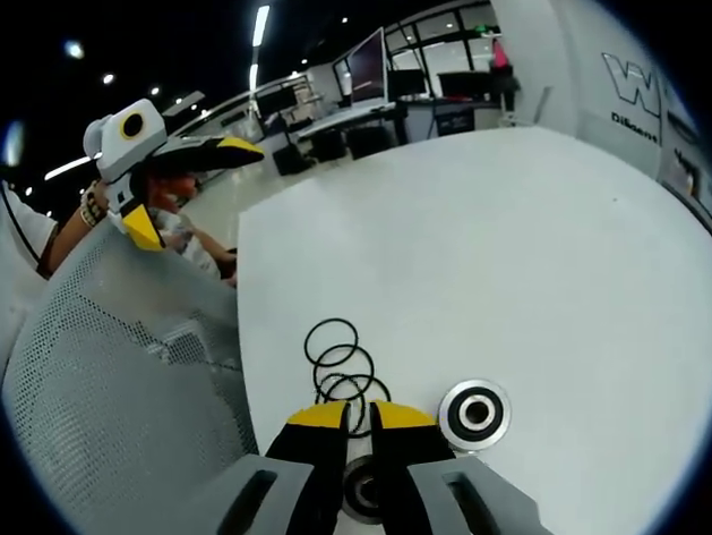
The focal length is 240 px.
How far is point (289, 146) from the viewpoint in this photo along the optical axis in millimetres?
3098

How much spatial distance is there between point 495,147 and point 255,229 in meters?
0.547

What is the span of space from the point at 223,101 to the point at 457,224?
225.65 inches

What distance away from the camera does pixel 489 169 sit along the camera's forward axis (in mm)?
350

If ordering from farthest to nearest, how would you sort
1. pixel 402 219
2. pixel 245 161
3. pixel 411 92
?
1. pixel 411 92
2. pixel 402 219
3. pixel 245 161

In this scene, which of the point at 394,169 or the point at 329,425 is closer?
the point at 329,425

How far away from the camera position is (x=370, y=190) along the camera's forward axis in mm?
367

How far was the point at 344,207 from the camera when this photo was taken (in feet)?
1.120

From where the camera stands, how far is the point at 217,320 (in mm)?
225

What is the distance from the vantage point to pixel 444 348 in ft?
0.486

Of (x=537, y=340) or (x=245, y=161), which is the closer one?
(x=537, y=340)

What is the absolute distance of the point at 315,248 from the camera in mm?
279

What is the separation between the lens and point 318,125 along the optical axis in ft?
1.843

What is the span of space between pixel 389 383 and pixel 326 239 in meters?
0.192

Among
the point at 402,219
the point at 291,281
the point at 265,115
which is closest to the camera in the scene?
the point at 291,281

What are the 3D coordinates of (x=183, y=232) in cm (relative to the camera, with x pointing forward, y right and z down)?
(63.8, -56.7, -12.4)

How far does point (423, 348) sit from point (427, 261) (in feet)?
0.295

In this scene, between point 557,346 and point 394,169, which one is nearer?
point 557,346

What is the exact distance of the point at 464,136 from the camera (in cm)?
55.1

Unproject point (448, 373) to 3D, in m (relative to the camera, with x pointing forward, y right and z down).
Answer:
(0.134, 0.059, 0.067)

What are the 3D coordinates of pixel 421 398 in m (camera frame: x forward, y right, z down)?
(0.126, 0.040, 0.079)

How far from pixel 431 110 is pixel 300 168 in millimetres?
2230

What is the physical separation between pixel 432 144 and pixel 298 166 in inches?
125.27
